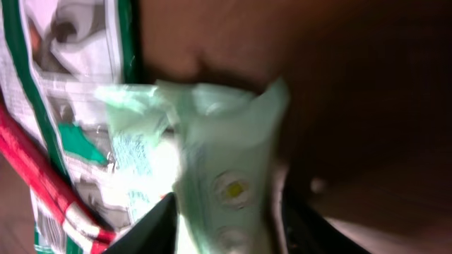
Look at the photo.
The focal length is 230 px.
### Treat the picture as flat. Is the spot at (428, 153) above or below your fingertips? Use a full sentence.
In the picture, the spot at (428, 153) is above the fingertips.

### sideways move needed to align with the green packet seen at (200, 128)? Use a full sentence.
In the left-right direction, the green packet seen at (200, 128) is displaced from the claw by 8 mm left.

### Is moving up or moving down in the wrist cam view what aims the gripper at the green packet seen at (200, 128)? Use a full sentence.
For the jaws to point directly at the green packet seen at (200, 128), the camera frame direction is up.

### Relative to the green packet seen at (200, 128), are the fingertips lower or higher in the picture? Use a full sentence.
The fingertips are lower in the picture.

